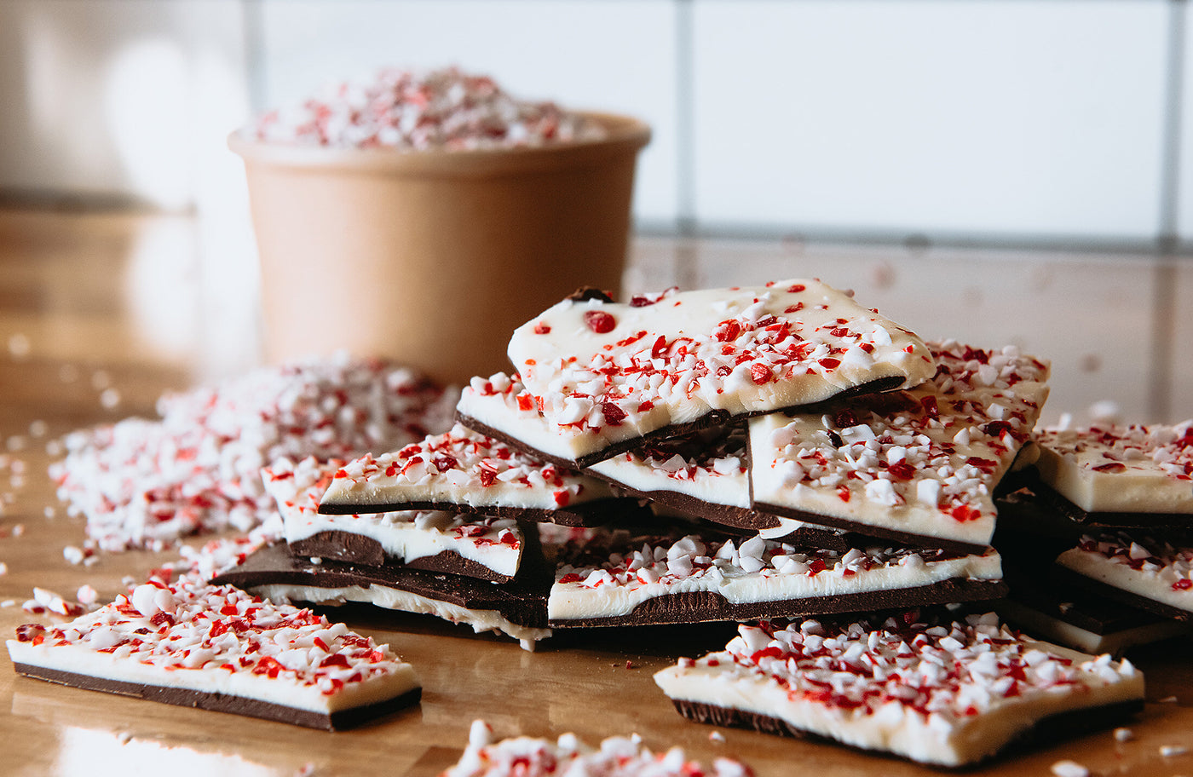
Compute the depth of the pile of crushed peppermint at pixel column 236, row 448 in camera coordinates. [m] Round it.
0.47 m from the camera.
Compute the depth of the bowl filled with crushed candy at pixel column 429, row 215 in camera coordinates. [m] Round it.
0.51 m from the camera.
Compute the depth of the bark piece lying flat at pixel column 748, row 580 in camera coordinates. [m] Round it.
0.34 m from the camera.
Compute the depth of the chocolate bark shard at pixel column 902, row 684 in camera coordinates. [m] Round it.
0.32 m from the camera.
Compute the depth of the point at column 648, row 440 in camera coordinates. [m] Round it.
0.35 m from the camera.
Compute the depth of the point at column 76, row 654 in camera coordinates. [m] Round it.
0.35 m from the camera.
